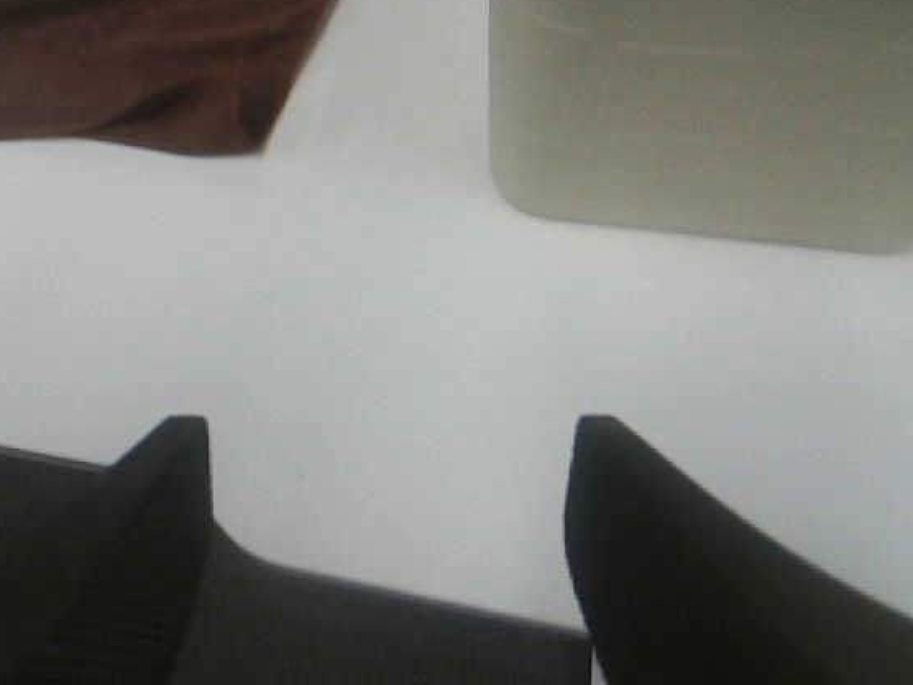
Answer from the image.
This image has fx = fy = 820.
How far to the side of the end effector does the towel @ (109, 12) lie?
left: 6.0 in
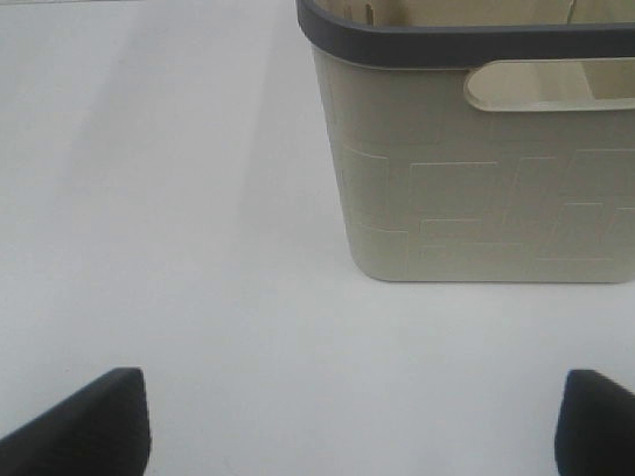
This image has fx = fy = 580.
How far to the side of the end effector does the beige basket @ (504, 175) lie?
right: 2.8 in
